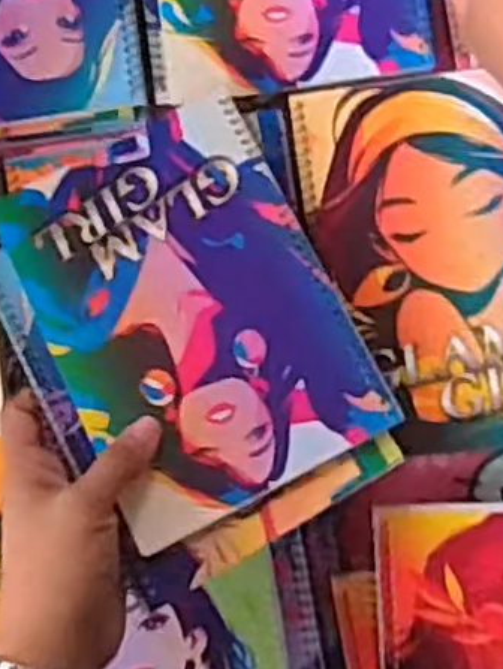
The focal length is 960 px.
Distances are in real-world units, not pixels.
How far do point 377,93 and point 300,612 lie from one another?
28.3cm

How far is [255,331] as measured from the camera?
51.3cm

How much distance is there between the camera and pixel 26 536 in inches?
18.32

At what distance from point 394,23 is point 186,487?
270 millimetres

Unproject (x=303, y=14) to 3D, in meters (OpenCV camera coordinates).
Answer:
(0.030, -0.179, 0.524)

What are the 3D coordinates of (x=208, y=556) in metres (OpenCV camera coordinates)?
(-0.022, 0.105, 0.500)

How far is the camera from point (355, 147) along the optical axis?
522 millimetres

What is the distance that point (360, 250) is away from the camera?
1.731 feet

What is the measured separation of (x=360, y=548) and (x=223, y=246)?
18.1 cm

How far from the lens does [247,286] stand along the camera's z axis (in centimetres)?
51.5

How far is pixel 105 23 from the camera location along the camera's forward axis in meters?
0.531

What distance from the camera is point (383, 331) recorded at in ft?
1.754

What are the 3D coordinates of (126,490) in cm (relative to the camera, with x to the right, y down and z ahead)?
(-6.3, 7.5, 49.3)

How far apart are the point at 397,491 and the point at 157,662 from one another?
15.9 cm

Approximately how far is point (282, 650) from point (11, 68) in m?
0.354

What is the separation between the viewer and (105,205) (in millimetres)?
517

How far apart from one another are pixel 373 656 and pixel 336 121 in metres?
0.283

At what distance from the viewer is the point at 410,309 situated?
532 mm
